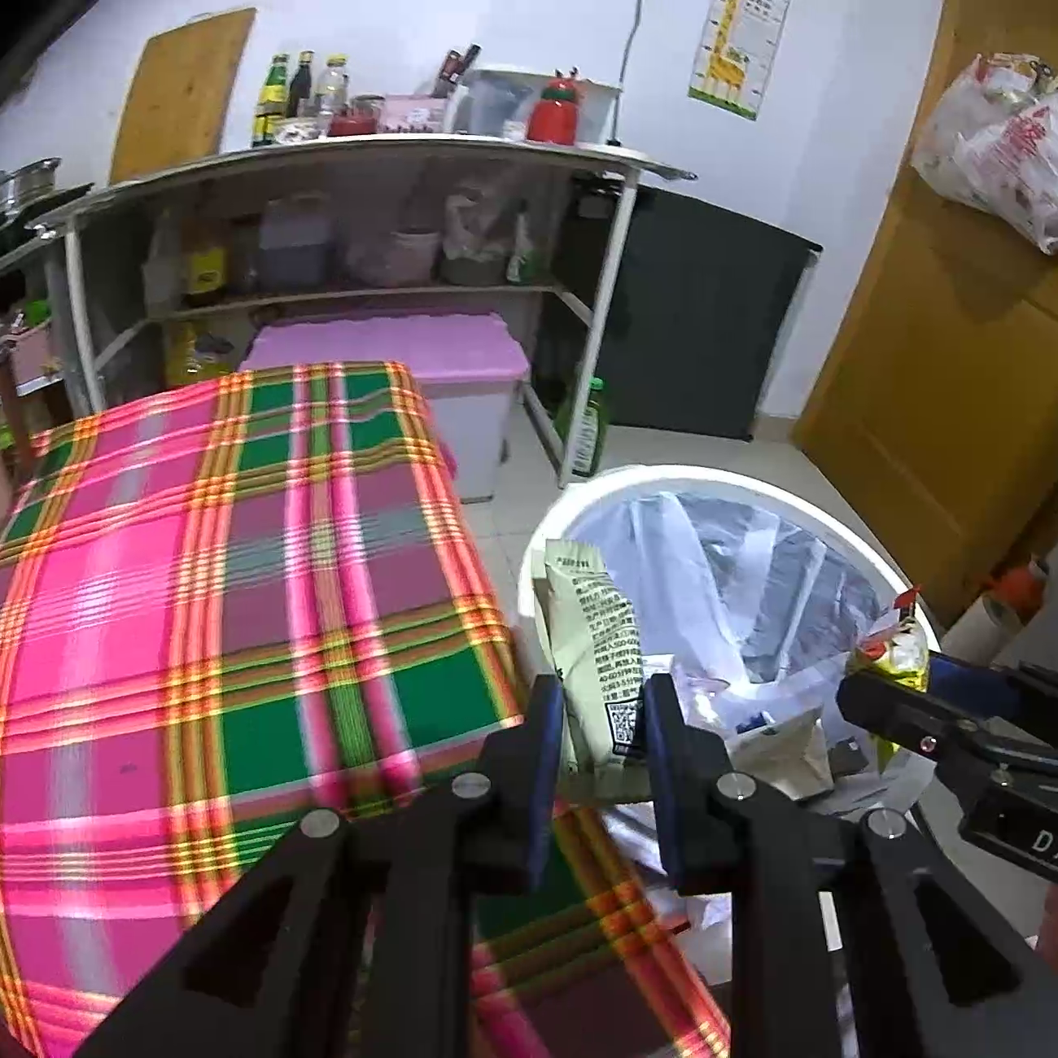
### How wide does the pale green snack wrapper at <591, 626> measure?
Around 2.1 cm

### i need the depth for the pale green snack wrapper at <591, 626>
Around 13.3 cm

